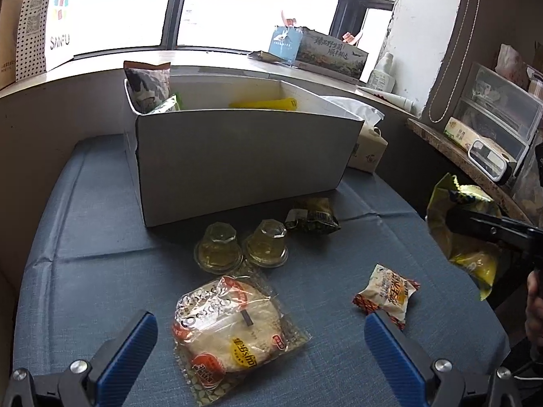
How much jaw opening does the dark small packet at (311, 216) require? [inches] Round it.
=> 2 in or so.
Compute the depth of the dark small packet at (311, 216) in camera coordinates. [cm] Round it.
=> 28 cm, roughly.
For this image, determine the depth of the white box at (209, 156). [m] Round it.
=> The depth is 0.22 m.
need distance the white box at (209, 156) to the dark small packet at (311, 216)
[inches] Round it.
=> Around 5 in, point to point.
